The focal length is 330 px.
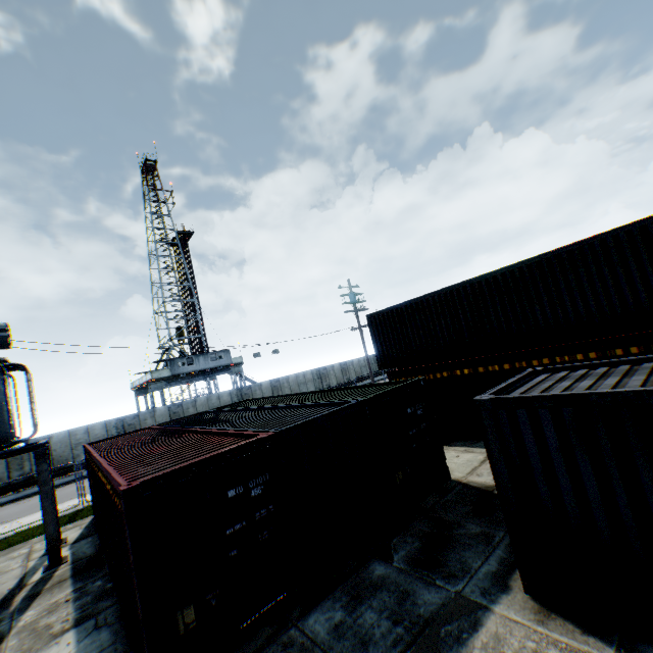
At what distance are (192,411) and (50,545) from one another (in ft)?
74.3

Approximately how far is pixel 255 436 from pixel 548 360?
362 inches

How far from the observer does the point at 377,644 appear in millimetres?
4746

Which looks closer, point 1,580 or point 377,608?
point 377,608

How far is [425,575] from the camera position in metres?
5.88

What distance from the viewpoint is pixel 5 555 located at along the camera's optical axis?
11641 millimetres

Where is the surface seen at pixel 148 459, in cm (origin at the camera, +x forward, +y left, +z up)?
(743, 405, -303)

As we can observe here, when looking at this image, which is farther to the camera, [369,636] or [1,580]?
[1,580]

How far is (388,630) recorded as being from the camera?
4941 mm

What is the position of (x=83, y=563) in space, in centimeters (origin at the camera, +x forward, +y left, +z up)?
(956, 713, -695)

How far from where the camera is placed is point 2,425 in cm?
972

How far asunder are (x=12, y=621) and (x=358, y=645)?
27.3ft

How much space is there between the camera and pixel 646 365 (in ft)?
17.4

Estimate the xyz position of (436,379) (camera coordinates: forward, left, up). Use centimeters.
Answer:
(1334, -448, -215)

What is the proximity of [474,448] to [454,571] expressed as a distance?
6318mm

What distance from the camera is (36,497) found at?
21125 millimetres

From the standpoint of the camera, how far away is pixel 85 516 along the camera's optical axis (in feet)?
46.5

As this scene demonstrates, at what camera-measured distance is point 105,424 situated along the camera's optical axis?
2755 centimetres

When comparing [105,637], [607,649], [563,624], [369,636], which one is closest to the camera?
[607,649]

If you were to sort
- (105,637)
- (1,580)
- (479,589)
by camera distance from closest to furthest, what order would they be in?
(479,589) < (105,637) < (1,580)

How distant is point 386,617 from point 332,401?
4.84 m

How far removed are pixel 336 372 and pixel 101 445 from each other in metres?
32.8
